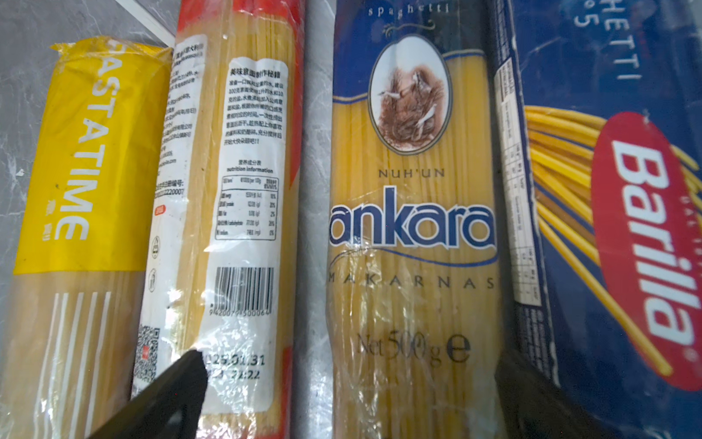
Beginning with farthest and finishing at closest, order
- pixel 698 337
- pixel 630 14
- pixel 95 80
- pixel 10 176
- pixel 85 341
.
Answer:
pixel 10 176
pixel 95 80
pixel 85 341
pixel 630 14
pixel 698 337

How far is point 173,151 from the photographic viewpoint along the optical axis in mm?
158

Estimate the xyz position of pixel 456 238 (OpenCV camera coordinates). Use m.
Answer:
(0.044, 0.007, 0.120)

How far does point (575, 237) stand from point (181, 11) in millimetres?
241

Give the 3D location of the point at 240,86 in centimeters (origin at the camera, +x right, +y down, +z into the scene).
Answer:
(-6.0, -6.7, 15.5)

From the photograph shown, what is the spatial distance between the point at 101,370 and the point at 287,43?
19.3 cm

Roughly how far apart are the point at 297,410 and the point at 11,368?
146 millimetres

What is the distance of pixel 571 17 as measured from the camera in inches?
4.49

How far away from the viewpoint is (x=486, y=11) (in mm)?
140

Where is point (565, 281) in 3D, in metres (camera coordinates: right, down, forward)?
(0.076, 0.020, 0.103)

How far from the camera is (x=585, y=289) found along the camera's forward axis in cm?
9.9

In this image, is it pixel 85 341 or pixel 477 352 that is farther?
pixel 85 341

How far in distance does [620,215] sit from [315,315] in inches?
5.40

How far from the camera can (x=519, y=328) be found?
0.121 m

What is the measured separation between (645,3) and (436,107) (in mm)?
90

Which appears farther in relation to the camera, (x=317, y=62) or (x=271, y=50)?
(x=317, y=62)

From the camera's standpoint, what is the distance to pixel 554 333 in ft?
0.341

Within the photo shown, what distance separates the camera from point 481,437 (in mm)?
111

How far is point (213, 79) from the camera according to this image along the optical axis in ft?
0.527

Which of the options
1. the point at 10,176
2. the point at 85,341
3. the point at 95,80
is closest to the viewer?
the point at 85,341

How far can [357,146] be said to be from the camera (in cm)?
13.5

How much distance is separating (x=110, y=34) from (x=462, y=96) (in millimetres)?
282

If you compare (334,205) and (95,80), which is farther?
(95,80)
